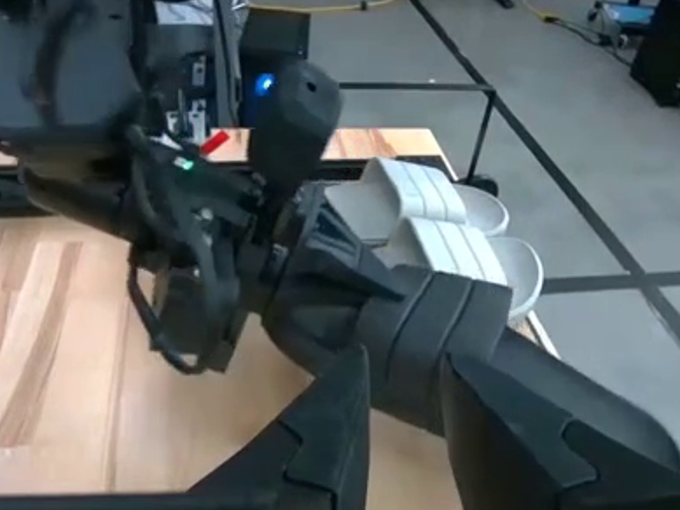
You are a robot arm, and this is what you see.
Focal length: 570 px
Question: Distance of the spot at pixel [577, 121] relative to the spot at pixel [4, 180]? Measure in cm. Roughly is fine. Write numbers in words.
Answer: Two hundred ninety-two centimetres

Question: Distance of the spot at pixel [362, 192] relative to the spot at pixel [416, 121]? Measure in cm. Roughly is fine. Write numbers in words.
Answer: Two hundred thirty-five centimetres

Question: Distance of the spot at pixel [591, 30] relative to the spot at pixel [623, 34]? Measure in cm. Roughly is fine. Write numbers in words.
Answer: Twenty-four centimetres

Question: distance camera the spot at pixel [416, 121]
Measure in cm. Roughly is fine. Write numbers in words.
Answer: Two hundred eighty centimetres

